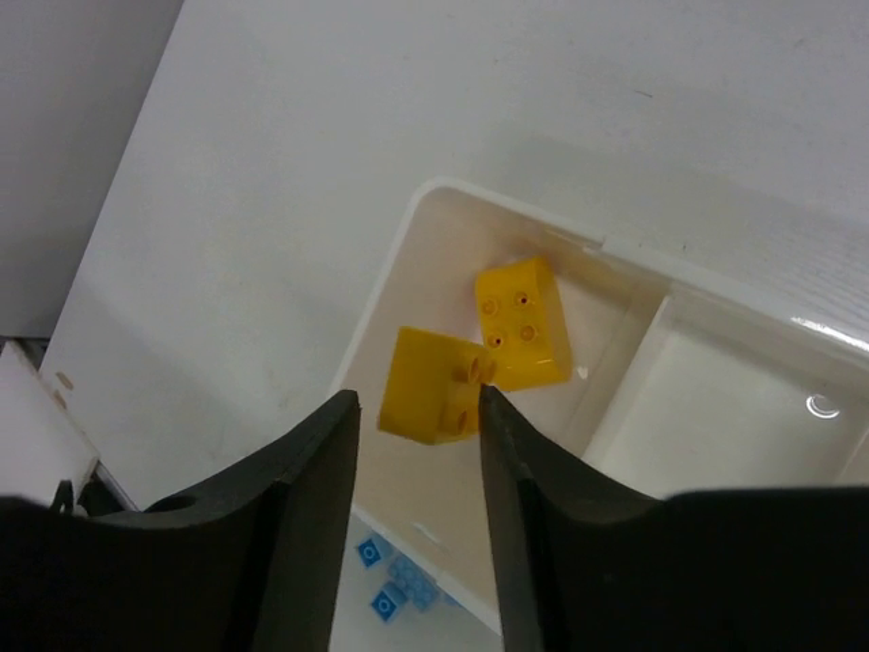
Hit the white rectangular plastic tray near (708, 383) sideways toward the nearest side edge of the frame. Which way is that, right or left?
A. right
B. left
Answer: A
To slide the white rectangular plastic tray near (708, 383) toward the centre of the photo, which side of it should you push on, right or left?
A. right
B. left
Answer: A
